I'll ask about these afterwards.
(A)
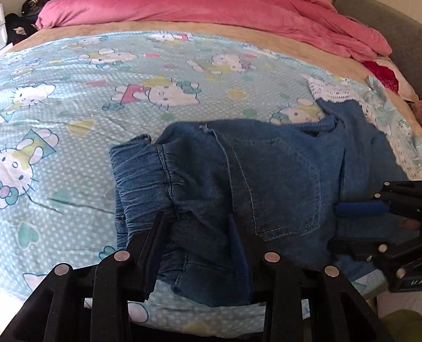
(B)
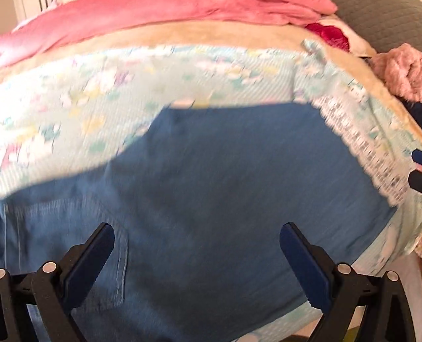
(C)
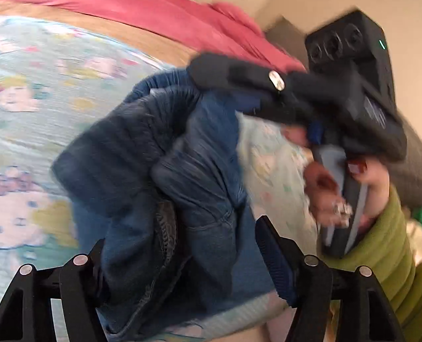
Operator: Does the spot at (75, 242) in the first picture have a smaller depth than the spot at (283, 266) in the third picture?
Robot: No
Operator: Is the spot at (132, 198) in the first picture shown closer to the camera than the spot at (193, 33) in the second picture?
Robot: Yes
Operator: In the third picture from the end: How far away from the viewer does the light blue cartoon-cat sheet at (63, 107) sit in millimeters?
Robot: 217 mm
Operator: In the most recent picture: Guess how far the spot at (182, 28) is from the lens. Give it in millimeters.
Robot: 631 mm
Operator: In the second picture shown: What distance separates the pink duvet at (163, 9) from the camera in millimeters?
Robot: 527 mm
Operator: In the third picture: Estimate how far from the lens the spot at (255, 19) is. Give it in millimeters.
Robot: 2255 mm
